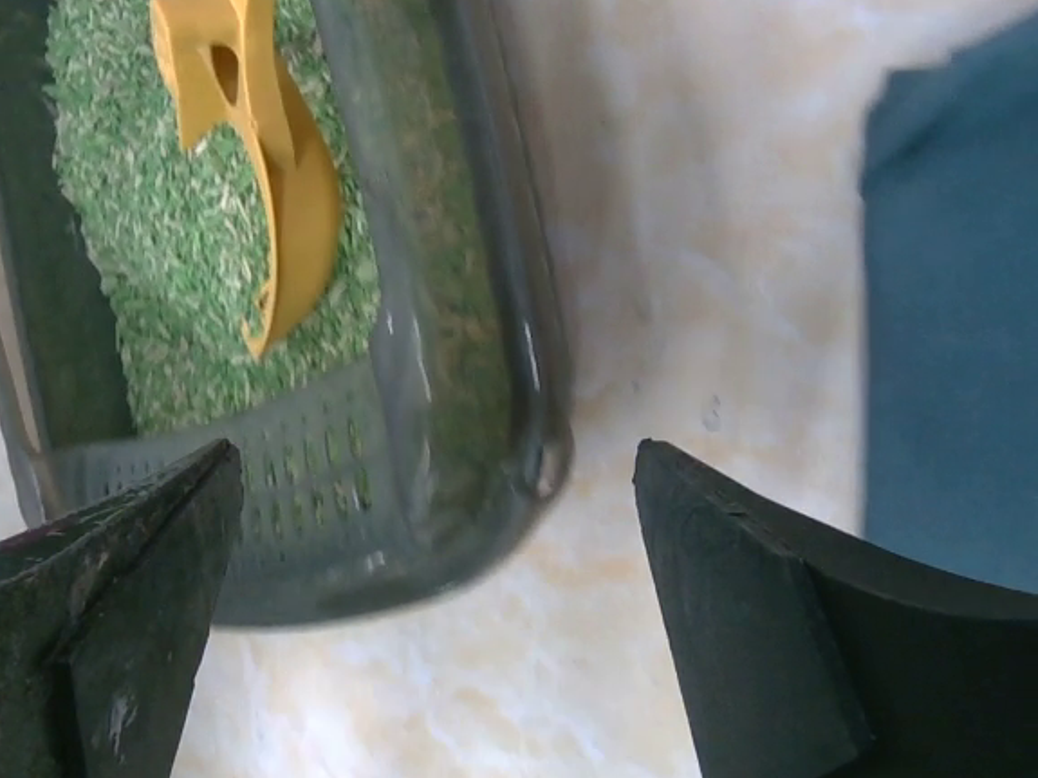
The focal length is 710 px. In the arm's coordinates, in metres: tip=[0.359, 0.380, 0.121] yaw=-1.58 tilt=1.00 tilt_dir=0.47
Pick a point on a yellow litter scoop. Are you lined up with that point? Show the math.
Yellow litter scoop: pixel (213, 27)
Spot straight below the gripper: (528, 434)
Error right in the picture ≈ -0.075 m
Error up in the picture ≈ 0.106 m
Picture right, in the arm's axes = (cos(yaw), sin(yaw)) = (cos(-1.58), sin(-1.58)) = (-0.009, -1.000)
Picture up, in the arm's axes = (-sin(yaw), cos(yaw)) = (1.000, -0.009)
Move = error right * picture right + error up * picture up = -0.075 * (-0.009, -1.000) + 0.106 * (1.000, -0.009) = (0.107, 0.074) m
New position = tip + move = (0.359, 0.380) + (0.107, 0.074) = (0.466, 0.454) m
Length of the move = sqrt(0.107^2 + 0.074^2) = 0.130 m
Lined up (within 0.02 m)? 0.130 >= 0.02, so no
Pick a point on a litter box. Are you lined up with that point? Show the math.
Litter box: pixel (407, 468)
Spot straight below the gripper: (528, 434)
Error right in the picture ≈ -0.026 m
Error up in the picture ≈ -0.009 m
Picture right, in the arm's axes = (cos(yaw), sin(yaw)) = (cos(-1.58), sin(-1.58)) = (-0.009, -1.000)
Picture up, in the arm's axes = (-sin(yaw), cos(yaw)) = (1.000, -0.009)
Move = error right * picture right + error up * picture up = -0.026 * (-0.009, -1.000) + (-0.009) * (1.000, -0.009) = (-0.009, 0.026) m
New position = tip + move = (0.359, 0.380) + (-0.009, 0.026) = (0.350, 0.406) m
Length of the move = sqrt((-0.009)^2 + 0.026^2) = 0.028 m
Lined up (within 0.02 m)? 0.028 >= 0.02, so no
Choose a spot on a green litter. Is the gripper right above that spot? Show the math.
Green litter: pixel (168, 221)
Spot straight below the gripper: (528, 434)
Error right in the picture ≈ -0.186 m
Error up in the picture ≈ 0.072 m
Picture right, in the arm's axes = (cos(yaw), sin(yaw)) = (cos(-1.58), sin(-1.58)) = (-0.009, -1.000)
Picture up, in the arm's axes = (-sin(yaw), cos(yaw)) = (1.000, -0.009)
Move = error right * picture right + error up * picture up = -0.186 * (-0.009, -1.000) + 0.072 * (1.000, -0.009) = (0.074, 0.185) m
New position = tip + move = (0.359, 0.380) + (0.074, 0.185) = (0.433, 0.565) m
Length of the move = sqrt(0.074^2 + 0.185^2) = 0.199 m
Lined up (within 0.02 m)? 0.199 >= 0.02, so no
